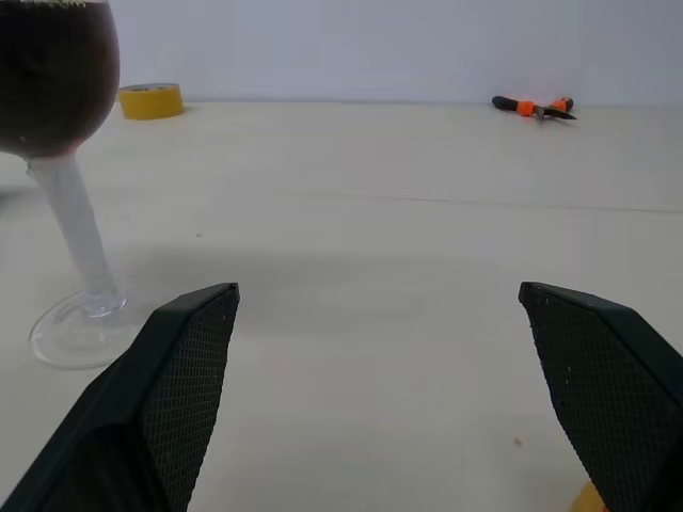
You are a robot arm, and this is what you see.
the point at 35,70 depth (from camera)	12.5 cm
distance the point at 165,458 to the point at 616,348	7.4 cm
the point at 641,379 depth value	6.3 cm
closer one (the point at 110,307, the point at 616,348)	the point at 616,348
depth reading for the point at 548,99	60.3 cm
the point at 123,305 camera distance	21.9 cm
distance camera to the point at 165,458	6.3 cm
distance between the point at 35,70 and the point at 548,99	64.4 cm
